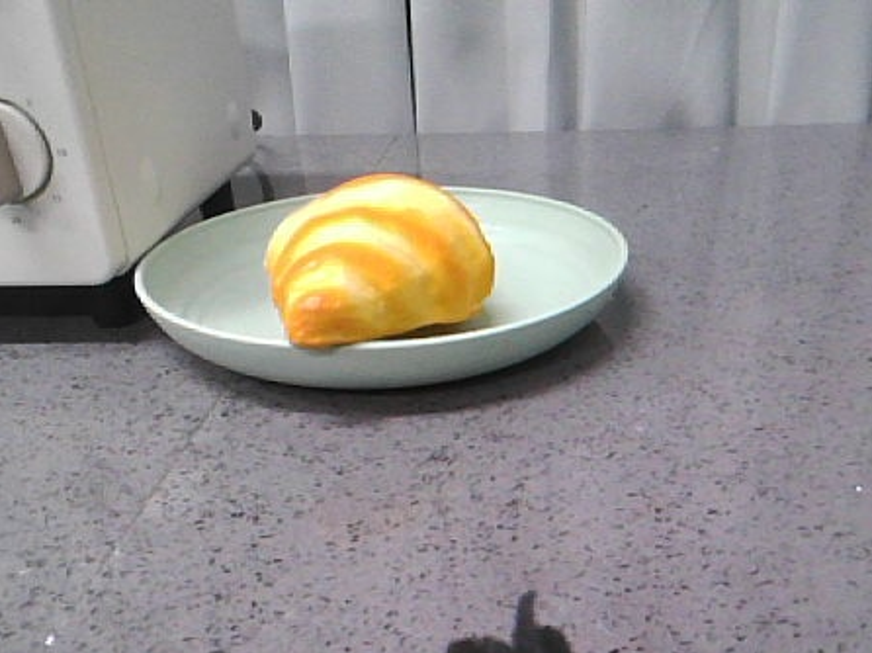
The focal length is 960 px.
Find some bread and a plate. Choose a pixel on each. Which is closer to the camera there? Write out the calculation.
Bread: at (382, 259), depth ≈ 31.4 cm
Plate: at (204, 288), depth ≈ 40.6 cm
Comparison: 31.4 < 40.6
Closer: bread
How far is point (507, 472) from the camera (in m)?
0.294
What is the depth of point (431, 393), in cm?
34.1
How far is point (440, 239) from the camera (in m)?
0.332
